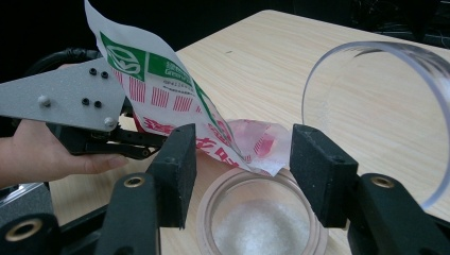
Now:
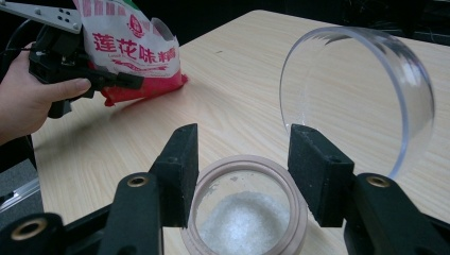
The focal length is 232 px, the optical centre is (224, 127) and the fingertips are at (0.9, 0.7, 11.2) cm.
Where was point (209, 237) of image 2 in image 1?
[223, 246]
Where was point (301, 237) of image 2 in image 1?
[323, 253]
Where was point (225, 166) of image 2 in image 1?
[240, 174]
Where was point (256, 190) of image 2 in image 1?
[270, 199]
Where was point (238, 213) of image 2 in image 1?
[253, 222]
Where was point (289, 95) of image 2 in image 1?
[312, 103]
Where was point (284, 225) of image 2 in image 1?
[300, 236]
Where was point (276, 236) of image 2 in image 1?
[292, 247]
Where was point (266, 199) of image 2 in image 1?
[281, 208]
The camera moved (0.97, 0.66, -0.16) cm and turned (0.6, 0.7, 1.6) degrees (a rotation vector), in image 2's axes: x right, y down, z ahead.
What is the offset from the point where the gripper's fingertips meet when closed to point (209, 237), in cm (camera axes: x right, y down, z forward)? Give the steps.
In image 1: (223, 246)
Lens distortion: small
With the camera's turn undone = (223, 246) rotated by (-0.6, -0.7, -1.6) degrees = (224, 249)
Shift in x = 224 − 209 = 15 px
Pixels from centre = 224 − 224 = 0 px
Depth = (focal length × move right − pixels from centre × move ahead) / shift = (232 × 0.97 − 0 × (-0.16)) / 15 = (225.04 − 0) / 15 = 225.04 / 15 = 15.0 cm
Right of the camera = (x − centre x) × depth / focal length = (209 − 224) × 15.0 / 232 = -1.0 cm
Down from the camera = (y − centre y) × depth / focal length = (237 − 127) × 15.0 / 232 = 7.1 cm
Offset = (right, down, depth) − fingertips = (-1.0, 7.1, 15.0) − (0.9, 0.7, 11.2) = (-1.9, 6.4, 3.8) cm
Between the fingers? no
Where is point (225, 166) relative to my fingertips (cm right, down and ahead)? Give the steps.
In image 1: (240, 174)
Lens distortion: small
With the camera's turn undone = (240, 174) rotated by (-0.6, -0.7, -1.6) degrees = (239, 176)
Shift in x = 239 − 225 = 14 px
Pixels from centre = 239 − 224 = 15 px
Depth = (focal length × move right − pixels from centre × move ahead) / shift = (232 × 0.97 − 15 × (-0.16)) / 14 = (225.04 − (-2.4)) / 14 = 227.44 / 14 = 16.2 cm
Right of the camera = (x − centre x) × depth / focal length = (225 − 224) × 16.2 / 232 = 0.1 cm
Down from the camera = (y − centre y) × depth / focal length = (166 − 127) × 16.2 / 232 = 2.7 cm
Offset = (right, down, depth) − fingertips = (0.1, 2.7, 16.2) − (0.9, 0.7, 11.2) = (-0.8, 2.0, 5.0) cm
Between the fingers? no
